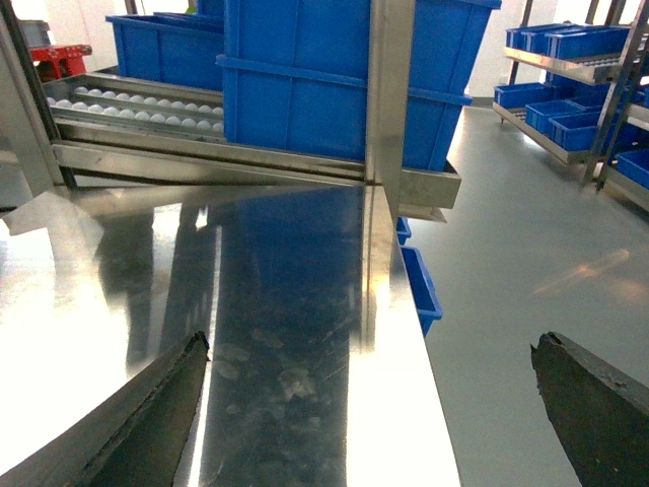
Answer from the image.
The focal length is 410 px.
**Question:** the depth at pixel x=296, y=375 (centimetres)?
**Answer:** Around 36.0 centimeters.

**Question:** How far into the scene is pixel x=256, y=181, counting from the camera (centimetres)?
**Answer:** Pixel x=256, y=181 sits about 76.7 centimeters away.

**Question:** What's the distance from my viewpoint to pixel x=207, y=179 (centimetres)?
**Answer:** 76.6 centimeters or so.

**Question:** Depth ordering question: pixel x=283, y=462 in front of pixel x=30, y=383 relative to the camera?
**Answer:** yes

**Question:** Of pixel x=74, y=357 and pixel x=310, y=123, is the latter farther from the camera?
**Answer:** yes

